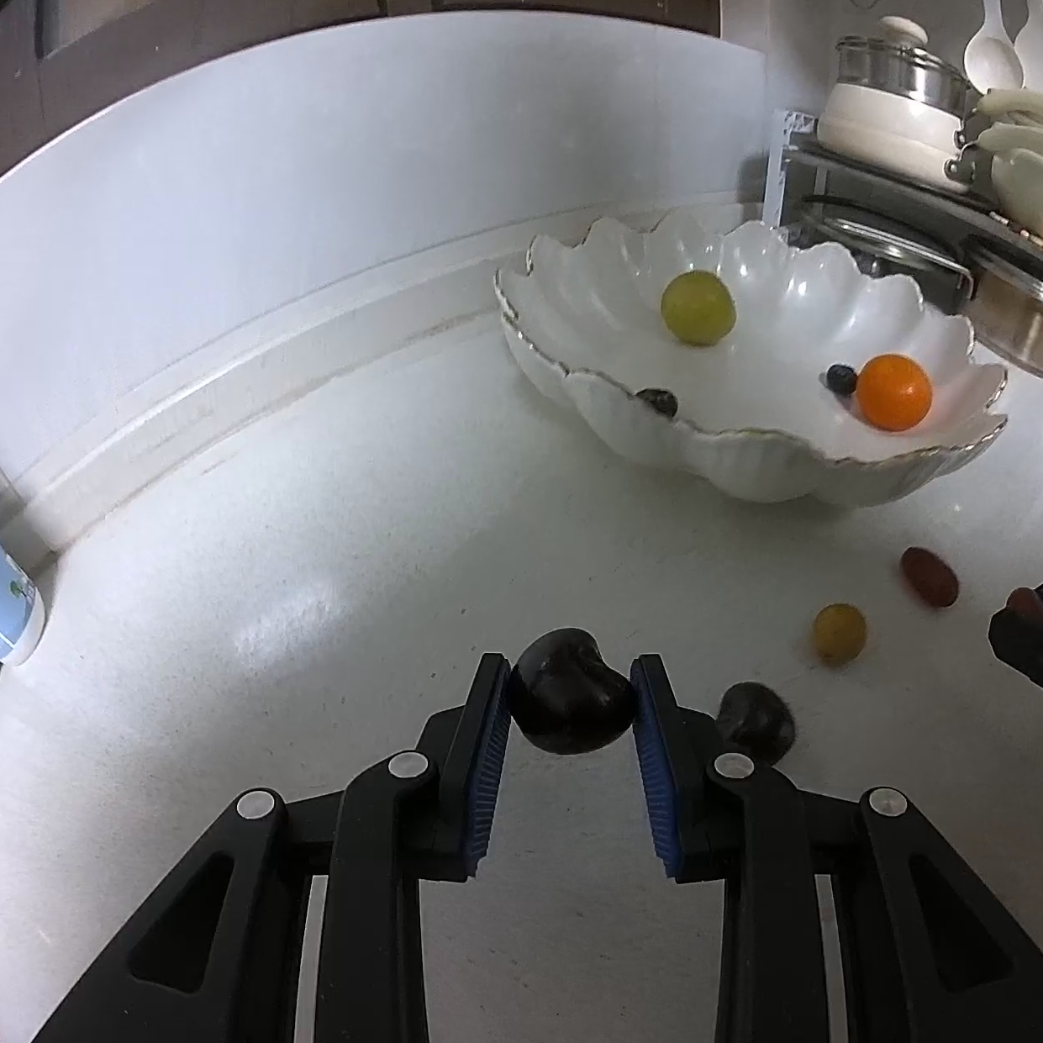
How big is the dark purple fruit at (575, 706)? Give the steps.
Physical span ≈ 2.6 cm
Opposite edges: (528, 648), (606, 744)
Apparent span = sqrt((606 - 528)^2 + (744 - 648)^2) = 124 px
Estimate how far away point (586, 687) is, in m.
0.099
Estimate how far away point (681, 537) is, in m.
0.217
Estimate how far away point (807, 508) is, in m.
0.225
